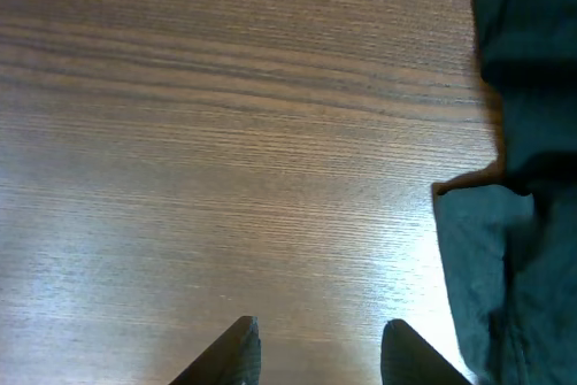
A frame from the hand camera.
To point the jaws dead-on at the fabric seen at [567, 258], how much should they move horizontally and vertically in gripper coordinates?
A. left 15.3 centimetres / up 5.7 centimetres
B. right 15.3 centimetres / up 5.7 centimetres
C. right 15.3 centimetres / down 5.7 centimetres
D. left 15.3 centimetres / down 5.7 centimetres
C.
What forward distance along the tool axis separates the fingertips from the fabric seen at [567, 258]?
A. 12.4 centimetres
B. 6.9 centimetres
A.
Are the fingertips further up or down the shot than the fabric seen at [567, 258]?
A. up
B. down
B.
